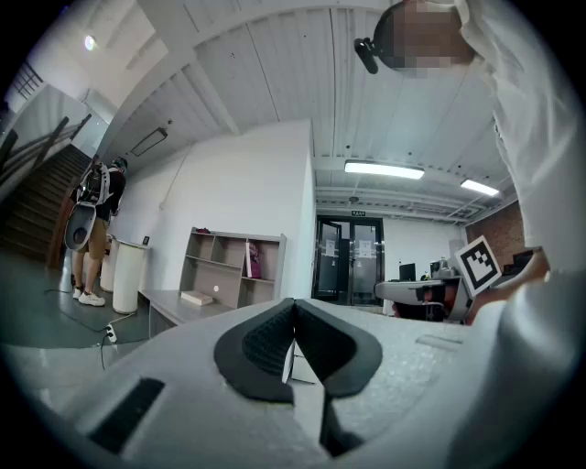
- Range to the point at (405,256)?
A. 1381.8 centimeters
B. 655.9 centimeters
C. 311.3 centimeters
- C
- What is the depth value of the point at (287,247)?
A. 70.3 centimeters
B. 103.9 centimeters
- B
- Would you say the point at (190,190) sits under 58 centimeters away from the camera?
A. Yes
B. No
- B
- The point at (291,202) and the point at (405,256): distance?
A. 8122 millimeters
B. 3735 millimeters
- B
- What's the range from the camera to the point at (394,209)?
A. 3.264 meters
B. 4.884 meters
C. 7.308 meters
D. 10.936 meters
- A
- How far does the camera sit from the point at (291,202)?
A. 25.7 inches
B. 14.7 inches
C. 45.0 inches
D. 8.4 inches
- C
